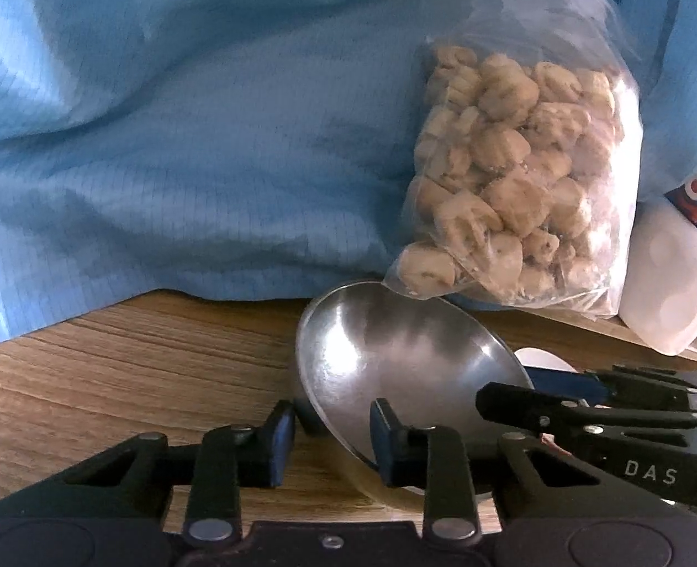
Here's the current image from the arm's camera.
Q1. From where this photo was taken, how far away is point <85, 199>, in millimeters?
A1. 176

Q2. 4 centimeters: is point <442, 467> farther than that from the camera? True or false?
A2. true

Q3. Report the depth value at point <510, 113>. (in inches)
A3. 6.8

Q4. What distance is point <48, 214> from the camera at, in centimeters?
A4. 17.1

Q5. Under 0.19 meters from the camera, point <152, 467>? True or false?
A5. true

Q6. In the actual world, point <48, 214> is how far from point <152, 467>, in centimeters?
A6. 16.6

